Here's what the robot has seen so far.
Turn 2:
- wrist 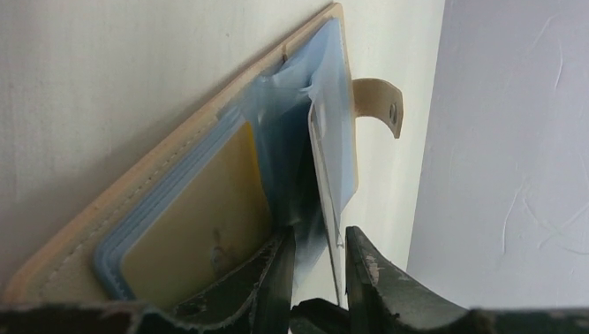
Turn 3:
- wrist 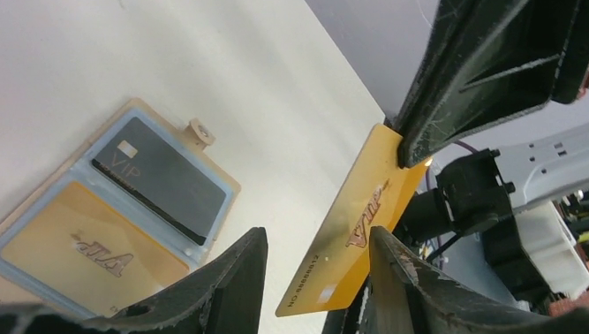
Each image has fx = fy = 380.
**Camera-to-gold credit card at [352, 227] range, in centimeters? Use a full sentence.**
The scene depth at the gold credit card at [352, 227] is 15.3 cm.

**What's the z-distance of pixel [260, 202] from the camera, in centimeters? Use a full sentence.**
In this image, the depth of pixel [260, 202] is roughly 33.4 cm.

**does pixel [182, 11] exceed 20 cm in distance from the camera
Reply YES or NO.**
YES

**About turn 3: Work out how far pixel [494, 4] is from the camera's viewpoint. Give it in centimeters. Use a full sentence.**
Along the camera's viewing axis, pixel [494, 4] is 13.5 cm out.

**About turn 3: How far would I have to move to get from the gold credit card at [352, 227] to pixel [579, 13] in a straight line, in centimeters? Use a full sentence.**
As the crow flies, the gold credit card at [352, 227] to pixel [579, 13] is 12.3 cm.

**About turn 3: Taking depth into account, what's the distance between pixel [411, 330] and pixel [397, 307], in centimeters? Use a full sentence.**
A string stretched from pixel [411, 330] to pixel [397, 307] would measure 1.3 cm.

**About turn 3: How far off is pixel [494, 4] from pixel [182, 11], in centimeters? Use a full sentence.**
The estimated distance from pixel [494, 4] to pixel [182, 11] is 31.0 cm.

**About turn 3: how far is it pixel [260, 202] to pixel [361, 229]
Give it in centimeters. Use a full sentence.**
distance from pixel [260, 202] to pixel [361, 229] is roughly 18.7 cm

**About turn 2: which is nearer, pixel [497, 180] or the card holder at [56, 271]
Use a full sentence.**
Of pixel [497, 180] and the card holder at [56, 271], the shallower in depth is the card holder at [56, 271].

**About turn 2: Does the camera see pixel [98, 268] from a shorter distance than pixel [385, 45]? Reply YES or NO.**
YES

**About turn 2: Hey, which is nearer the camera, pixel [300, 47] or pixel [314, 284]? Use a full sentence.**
The nearer to the camera, of pixel [300, 47] and pixel [314, 284], is pixel [300, 47].

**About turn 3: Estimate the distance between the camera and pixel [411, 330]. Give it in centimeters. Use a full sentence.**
The distance between the lens and pixel [411, 330] is 7.4 cm.

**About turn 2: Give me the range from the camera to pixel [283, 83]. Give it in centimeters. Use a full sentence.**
In camera coordinates, pixel [283, 83] has a depth of 13.1 cm.

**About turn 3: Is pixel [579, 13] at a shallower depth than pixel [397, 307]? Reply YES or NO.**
NO

